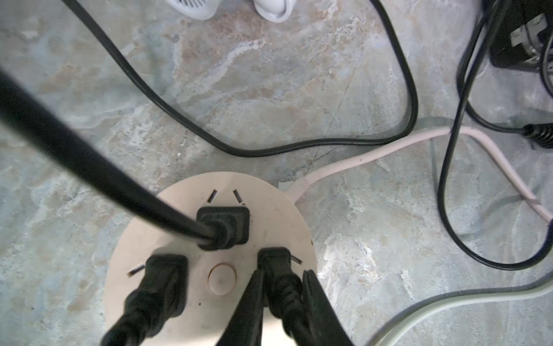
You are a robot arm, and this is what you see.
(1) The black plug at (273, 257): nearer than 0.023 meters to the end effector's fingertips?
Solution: Yes.
